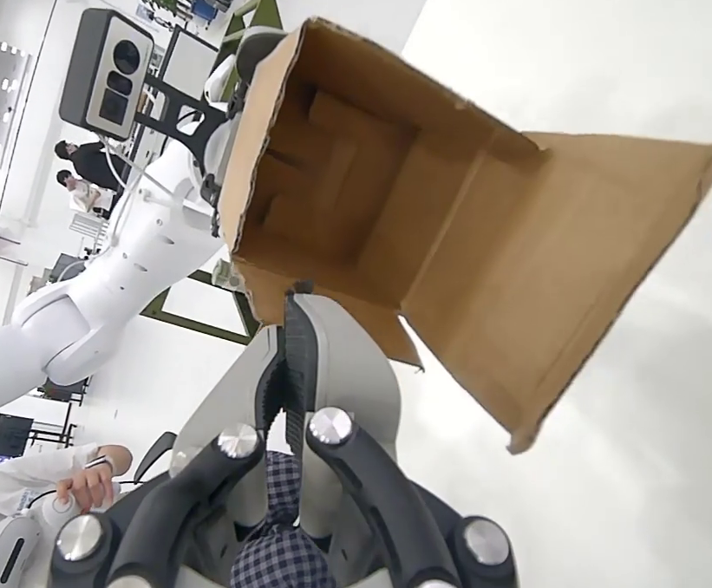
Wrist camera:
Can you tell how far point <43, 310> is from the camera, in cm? 42.7
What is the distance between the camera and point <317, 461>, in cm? 8.2
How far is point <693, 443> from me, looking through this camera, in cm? 24.8
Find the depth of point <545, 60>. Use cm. 41.0
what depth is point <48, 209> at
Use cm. 492.3
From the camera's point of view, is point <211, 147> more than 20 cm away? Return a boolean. True
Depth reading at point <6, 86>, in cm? 458.1
